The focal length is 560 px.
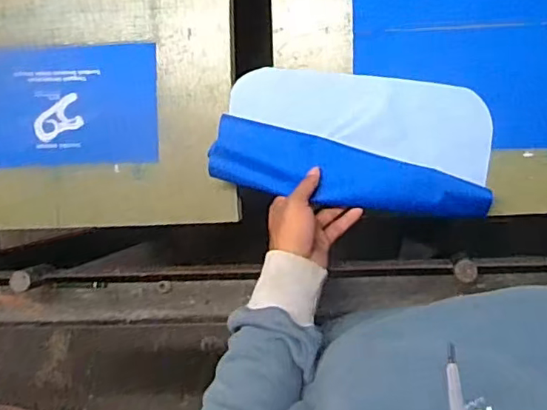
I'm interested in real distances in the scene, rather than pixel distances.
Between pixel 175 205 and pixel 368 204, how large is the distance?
234 mm

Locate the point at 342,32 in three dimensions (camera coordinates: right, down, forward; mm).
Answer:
(83, -207, 648)

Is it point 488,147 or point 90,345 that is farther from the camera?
point 90,345

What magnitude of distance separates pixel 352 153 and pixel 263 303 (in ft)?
0.648

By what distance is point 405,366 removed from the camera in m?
0.392

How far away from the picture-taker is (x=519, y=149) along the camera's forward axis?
0.629 meters

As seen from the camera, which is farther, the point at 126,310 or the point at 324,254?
the point at 126,310

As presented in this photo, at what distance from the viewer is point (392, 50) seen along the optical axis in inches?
25.56

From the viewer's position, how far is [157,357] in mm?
1651

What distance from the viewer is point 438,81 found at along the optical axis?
65.1 centimetres

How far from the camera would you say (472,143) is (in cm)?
63.1

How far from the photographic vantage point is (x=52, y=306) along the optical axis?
2.437 ft

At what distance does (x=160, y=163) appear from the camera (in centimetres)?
69.9

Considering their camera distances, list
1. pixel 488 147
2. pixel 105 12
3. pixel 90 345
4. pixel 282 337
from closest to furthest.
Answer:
pixel 282 337 < pixel 488 147 < pixel 105 12 < pixel 90 345

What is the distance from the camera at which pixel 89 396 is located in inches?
63.48

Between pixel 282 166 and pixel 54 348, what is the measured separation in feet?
3.992

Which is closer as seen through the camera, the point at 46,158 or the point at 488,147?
the point at 488,147

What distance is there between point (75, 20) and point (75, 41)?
25mm

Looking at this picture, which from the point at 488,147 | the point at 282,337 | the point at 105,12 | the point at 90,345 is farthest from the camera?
the point at 90,345

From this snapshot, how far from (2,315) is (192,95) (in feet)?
1.186

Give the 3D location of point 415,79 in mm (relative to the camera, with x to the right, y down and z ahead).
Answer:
(174, -153, 654)

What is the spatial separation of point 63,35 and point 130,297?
0.333 m

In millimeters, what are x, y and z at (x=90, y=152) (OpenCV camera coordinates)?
(-221, -68, 720)
